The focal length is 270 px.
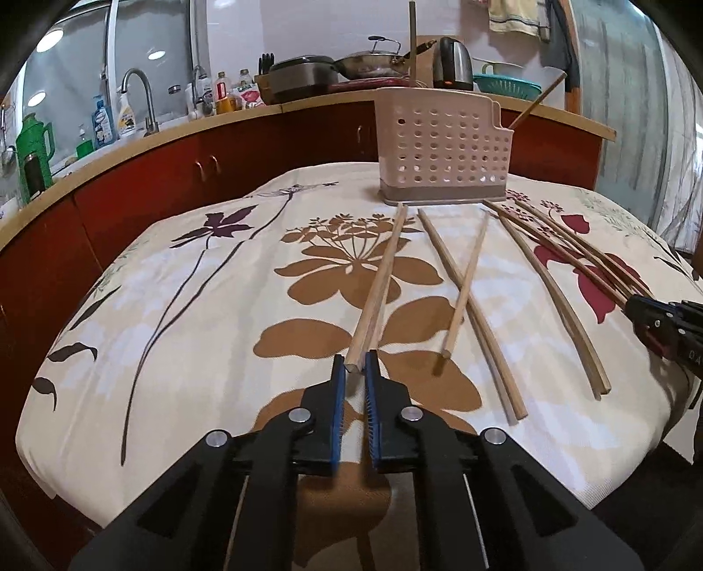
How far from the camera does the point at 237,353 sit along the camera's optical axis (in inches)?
5.99

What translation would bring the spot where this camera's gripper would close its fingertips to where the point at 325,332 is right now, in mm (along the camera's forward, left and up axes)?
(31, 17, 12)

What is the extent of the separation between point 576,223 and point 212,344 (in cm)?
43.8

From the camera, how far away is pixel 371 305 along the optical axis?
0.17m

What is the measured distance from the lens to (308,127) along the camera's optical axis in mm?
829

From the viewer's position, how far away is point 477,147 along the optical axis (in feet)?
0.89

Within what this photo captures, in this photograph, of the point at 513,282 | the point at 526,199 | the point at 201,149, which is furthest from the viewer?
the point at 201,149

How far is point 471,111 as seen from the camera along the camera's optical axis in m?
0.24

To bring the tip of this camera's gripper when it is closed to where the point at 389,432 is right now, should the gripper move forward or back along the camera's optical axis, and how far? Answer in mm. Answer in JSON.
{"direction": "back", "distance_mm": 61}

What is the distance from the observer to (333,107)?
74.6 centimetres

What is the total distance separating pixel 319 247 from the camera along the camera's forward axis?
9.62 inches

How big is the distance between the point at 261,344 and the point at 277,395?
0.127 feet

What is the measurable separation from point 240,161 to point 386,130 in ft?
2.23

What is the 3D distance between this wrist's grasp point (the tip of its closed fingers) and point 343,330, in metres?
0.03

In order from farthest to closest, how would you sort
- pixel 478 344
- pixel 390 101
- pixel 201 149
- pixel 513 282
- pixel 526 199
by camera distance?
1. pixel 201 149
2. pixel 526 199
3. pixel 390 101
4. pixel 513 282
5. pixel 478 344

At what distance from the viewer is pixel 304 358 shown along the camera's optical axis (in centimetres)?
14.7

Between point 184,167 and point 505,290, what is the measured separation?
0.78m

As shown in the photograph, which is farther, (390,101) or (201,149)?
(201,149)

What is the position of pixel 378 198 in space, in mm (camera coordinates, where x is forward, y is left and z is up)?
(337, -33, 127)

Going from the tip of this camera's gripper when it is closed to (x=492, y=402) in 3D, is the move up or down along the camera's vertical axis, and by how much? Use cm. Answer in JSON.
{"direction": "down", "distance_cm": 1.9}

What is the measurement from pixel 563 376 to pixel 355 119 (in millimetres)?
890

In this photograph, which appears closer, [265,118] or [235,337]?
[235,337]

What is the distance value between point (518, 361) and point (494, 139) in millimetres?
284

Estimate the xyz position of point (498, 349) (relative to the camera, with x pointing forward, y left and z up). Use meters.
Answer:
(0.134, -0.081, -0.031)

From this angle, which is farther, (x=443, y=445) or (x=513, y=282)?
(x=513, y=282)

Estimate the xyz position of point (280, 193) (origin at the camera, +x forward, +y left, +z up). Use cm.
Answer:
(38.4, 11.1, 15.6)

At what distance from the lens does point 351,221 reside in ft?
0.94
